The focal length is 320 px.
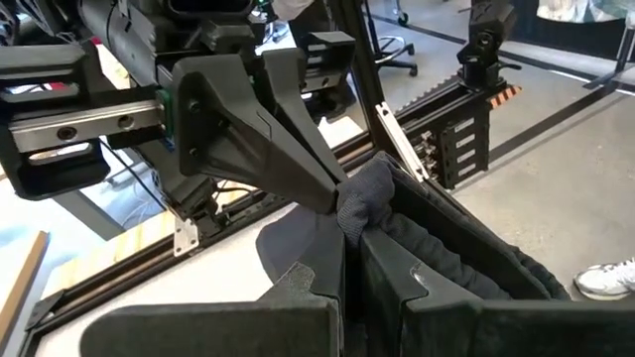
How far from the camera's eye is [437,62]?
2658 millimetres

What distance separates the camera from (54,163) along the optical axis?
133mm

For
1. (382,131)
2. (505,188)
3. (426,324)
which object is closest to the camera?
(426,324)

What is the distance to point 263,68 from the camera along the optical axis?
16.3 cm

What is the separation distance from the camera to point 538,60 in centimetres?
214.2

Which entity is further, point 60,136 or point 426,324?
point 60,136

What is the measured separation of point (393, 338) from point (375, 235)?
0.03m

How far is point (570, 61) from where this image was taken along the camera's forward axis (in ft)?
6.57

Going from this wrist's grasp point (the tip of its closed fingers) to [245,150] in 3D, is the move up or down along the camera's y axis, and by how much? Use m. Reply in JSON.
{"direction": "up", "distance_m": 0.034}

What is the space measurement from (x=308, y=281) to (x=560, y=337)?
4.2cm

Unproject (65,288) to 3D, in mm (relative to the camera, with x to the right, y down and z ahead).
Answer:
(-495, 207, 618)

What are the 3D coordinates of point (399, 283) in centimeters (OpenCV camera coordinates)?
(1.6, 2.0, 6.4)

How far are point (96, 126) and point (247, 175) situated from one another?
0.06 meters

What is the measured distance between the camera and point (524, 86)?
206.4 cm

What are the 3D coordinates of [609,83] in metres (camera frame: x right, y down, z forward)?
(1.644, -0.556, 1.806)

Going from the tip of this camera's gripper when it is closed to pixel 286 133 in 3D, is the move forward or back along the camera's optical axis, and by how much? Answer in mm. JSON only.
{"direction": "forward", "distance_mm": 38}

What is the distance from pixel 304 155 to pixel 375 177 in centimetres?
4.4

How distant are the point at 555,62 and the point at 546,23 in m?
0.26

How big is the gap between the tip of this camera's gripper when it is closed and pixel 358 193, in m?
0.01

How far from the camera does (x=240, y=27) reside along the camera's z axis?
15.6cm

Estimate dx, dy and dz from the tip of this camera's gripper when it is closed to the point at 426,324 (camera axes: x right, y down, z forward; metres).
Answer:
(0.006, 0.003, -0.061)

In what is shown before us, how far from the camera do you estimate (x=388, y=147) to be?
23.72 inches

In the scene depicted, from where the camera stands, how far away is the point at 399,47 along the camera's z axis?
2983mm

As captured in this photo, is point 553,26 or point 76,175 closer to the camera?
point 76,175

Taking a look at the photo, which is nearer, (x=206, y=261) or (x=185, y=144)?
(x=185, y=144)

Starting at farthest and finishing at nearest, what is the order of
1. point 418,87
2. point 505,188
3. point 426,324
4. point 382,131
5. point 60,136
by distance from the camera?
point 418,87
point 505,188
point 382,131
point 60,136
point 426,324
